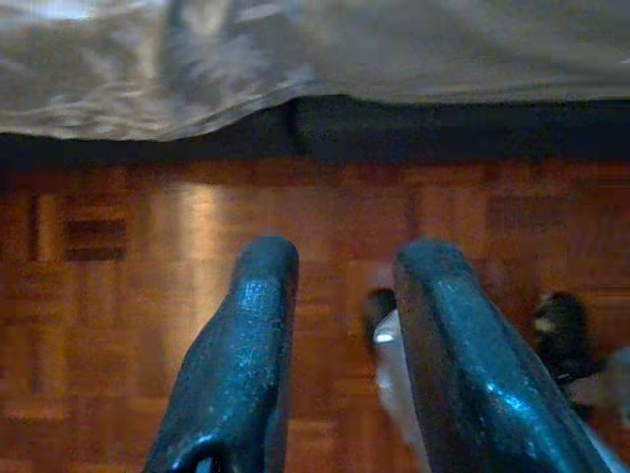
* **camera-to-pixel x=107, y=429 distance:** 72.3 cm.
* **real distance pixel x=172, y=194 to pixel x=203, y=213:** 6.5 cm.
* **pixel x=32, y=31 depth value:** 27.9 cm.
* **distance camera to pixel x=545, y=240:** 65.4 cm.
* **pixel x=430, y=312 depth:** 7.3 cm.
